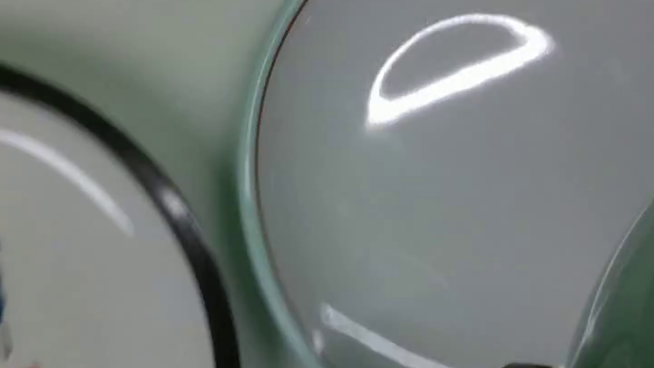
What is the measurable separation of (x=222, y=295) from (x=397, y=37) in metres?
0.106

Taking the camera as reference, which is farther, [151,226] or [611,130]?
[611,130]

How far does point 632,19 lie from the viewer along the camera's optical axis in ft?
0.994

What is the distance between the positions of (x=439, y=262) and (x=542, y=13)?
98 mm

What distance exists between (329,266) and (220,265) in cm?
3.4

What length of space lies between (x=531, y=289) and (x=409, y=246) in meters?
0.043

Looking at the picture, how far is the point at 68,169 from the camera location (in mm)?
236

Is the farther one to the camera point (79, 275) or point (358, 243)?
point (358, 243)

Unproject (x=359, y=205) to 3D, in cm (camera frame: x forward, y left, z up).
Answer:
(26.1, -1.0, -0.7)

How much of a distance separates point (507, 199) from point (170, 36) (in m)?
0.124

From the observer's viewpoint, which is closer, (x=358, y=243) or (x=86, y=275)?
(x=86, y=275)

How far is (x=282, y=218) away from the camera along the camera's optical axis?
0.811 ft

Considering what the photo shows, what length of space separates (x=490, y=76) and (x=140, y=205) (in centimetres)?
12.9

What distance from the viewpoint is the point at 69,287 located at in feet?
0.763

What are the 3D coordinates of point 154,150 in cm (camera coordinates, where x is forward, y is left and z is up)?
(25.7, 5.5, 1.1)

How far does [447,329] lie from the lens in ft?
0.856

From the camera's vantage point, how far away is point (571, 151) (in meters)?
0.289

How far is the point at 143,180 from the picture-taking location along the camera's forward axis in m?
0.234

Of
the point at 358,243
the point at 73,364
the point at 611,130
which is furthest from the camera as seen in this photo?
the point at 611,130

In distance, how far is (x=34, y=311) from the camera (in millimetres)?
229

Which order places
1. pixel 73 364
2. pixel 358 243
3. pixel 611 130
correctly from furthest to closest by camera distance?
pixel 611 130 → pixel 358 243 → pixel 73 364

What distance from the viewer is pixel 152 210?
23.5 cm

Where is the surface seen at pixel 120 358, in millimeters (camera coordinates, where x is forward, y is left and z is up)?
(232, 60, -51)
